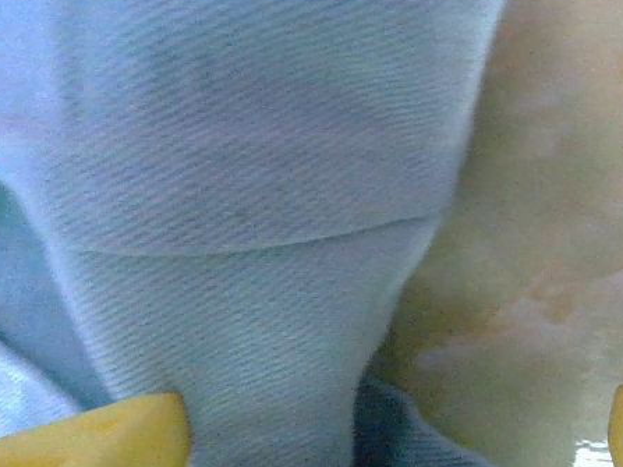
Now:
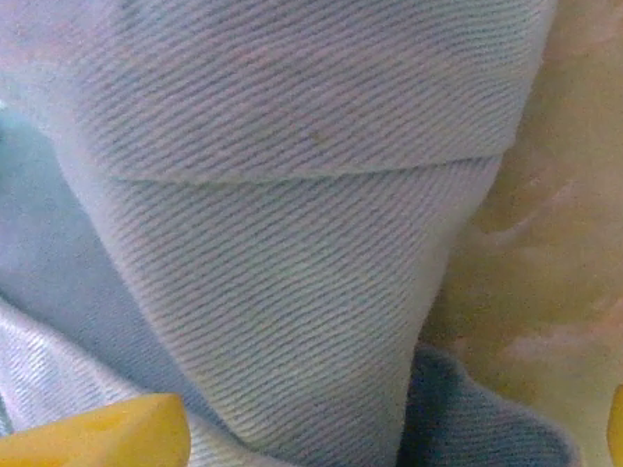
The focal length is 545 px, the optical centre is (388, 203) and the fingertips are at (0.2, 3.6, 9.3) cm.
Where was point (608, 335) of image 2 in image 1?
[491, 343]
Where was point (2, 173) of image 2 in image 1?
out of view
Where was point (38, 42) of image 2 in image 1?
out of view
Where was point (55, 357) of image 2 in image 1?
[33, 392]
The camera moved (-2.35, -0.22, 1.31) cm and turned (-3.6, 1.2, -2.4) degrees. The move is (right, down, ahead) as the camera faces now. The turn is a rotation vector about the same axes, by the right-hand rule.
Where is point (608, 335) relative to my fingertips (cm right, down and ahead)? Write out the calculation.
Same point in image 1: (491, 343)
Lens distortion: small
Corrected for the turn = (491, 343) rotated by (3.6, -1.2, 2.4) degrees = (473, 310)
Disparity in x = 473 - 608 = -135 px
Pixels from centre = 473 - 388 = 85 px
Depth = (focal length * move right - pixels from centre * move ahead) / disparity = (545 * (-2.35) - 85 * 1.31) / (-135) = (-1280.75 - 111.35) / (-135) = -1392.1 / (-135) = 10.3 cm
Right of the camera = (x - centre x) * depth / focal length = (608 - 388) * 10.3 / 545 = 4.2 cm
Down from the camera = (y - centre y) * depth / focal length = (335 - 203) * 10.3 / 545 = 2.5 cm
Offset = (right, down, depth) - fingertips = (4.2, 2.5, 10.3) - (0.2, 3.6, 9.3) = (4.0, -1.1, 1.0) cm
Between the fingers? maybe
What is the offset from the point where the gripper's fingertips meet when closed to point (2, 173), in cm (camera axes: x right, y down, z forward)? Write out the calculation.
Same point in image 1: out of view, so can't triangulate
Depth by eye ~ 18.3 cm
Right of the camera ~ -13.2 cm
Down from the camera ~ -1.0 cm
Offset = (right, down, depth) - fingertips = (-13.2, -1.0, 18.3) - (0.2, 3.6, 9.3) = (-13.4, -4.6, 9.0) cm
Between the fingers? no
